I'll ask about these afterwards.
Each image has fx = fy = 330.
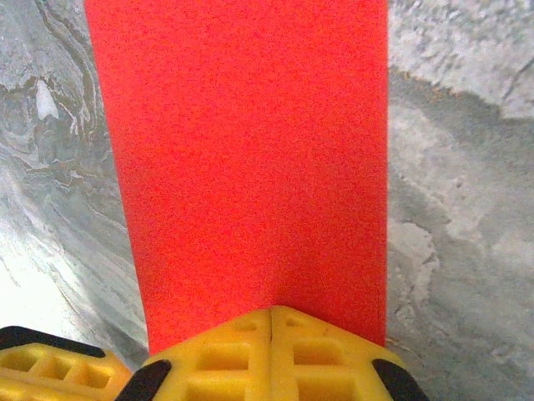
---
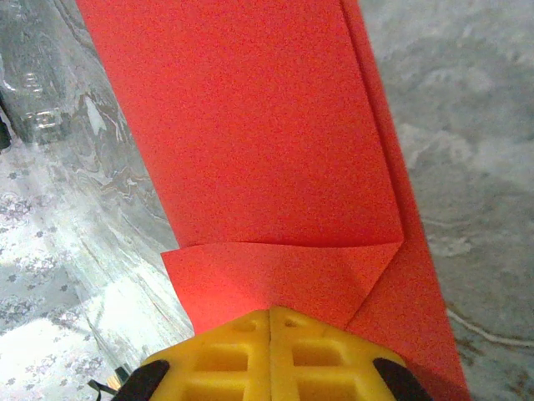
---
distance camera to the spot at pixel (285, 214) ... 7 cm.
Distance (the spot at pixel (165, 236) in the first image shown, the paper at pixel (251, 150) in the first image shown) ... 5 cm.
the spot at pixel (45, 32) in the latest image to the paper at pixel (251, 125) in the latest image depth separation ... 9 cm.
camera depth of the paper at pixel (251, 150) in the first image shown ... 9 cm.
